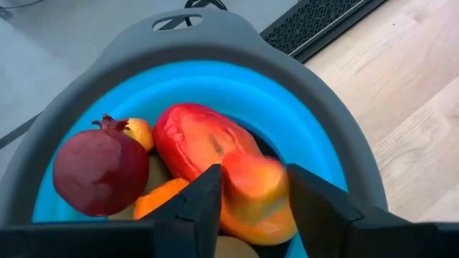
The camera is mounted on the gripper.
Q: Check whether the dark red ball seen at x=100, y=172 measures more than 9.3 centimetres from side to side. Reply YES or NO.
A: NO
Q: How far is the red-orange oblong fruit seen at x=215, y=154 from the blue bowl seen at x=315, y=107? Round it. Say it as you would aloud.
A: six centimetres
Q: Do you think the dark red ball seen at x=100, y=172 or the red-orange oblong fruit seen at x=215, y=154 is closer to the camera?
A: the dark red ball
